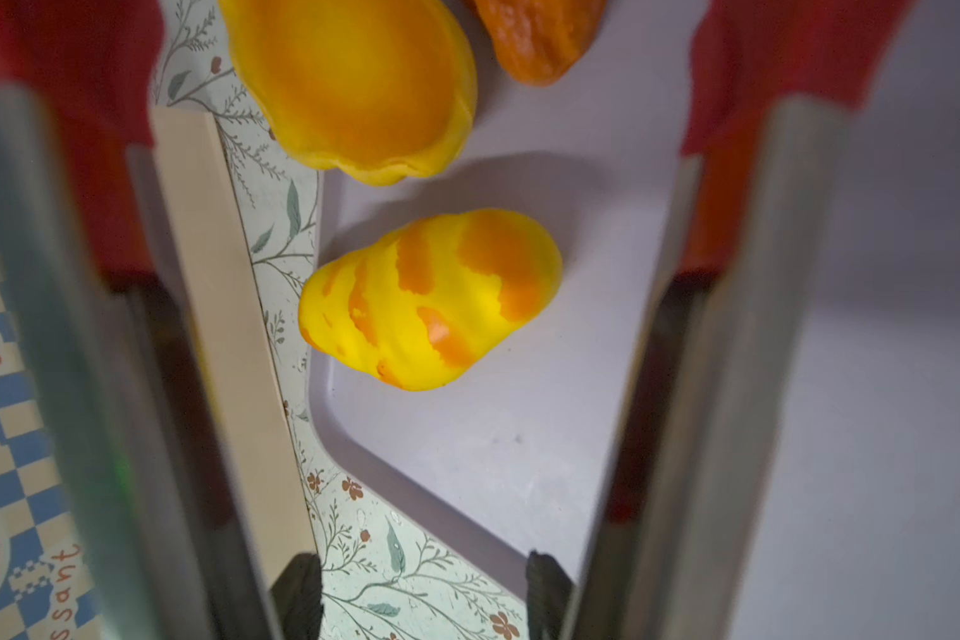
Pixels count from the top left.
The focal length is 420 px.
1. Were this image turned on its side clockwise, would the rounded orange-yellow bun be shown below or above the orange-brown croissant?
above
2. Which way would you flick the rounded orange-yellow bun, left or right from the camera's view, to shrink its gap to the orange-brown croissant?
right
3. If a gradient fades the image to black at its top edge, which of the rounded orange-yellow bun or the striped yellow loaf would be dimmed more?
the rounded orange-yellow bun
